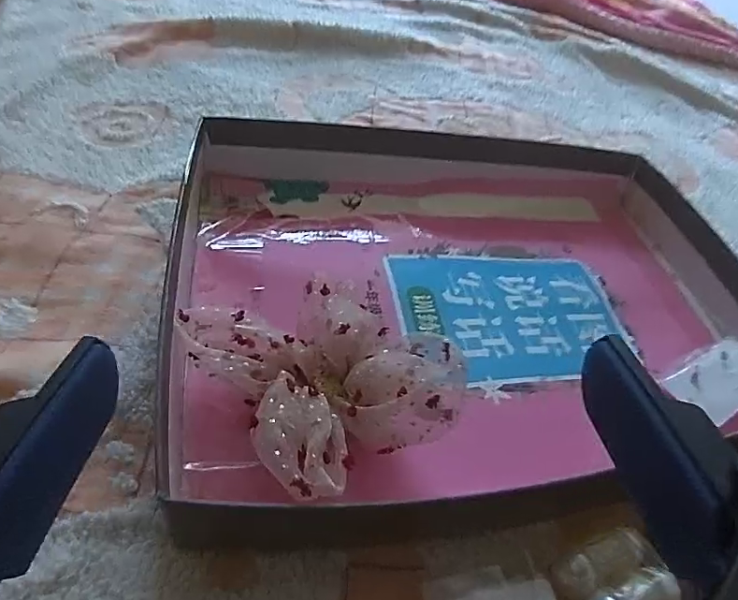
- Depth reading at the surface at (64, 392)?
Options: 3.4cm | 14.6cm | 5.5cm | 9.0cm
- 9.0cm
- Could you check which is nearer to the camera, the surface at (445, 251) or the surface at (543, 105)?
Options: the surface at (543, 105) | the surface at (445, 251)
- the surface at (445, 251)
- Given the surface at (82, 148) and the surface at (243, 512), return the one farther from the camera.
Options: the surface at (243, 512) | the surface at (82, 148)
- the surface at (82, 148)
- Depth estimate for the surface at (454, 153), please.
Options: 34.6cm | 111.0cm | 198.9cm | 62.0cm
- 34.6cm
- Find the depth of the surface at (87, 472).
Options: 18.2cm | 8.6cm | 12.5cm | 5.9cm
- 18.2cm
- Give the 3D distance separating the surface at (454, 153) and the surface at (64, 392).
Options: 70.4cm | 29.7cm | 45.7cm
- 29.7cm
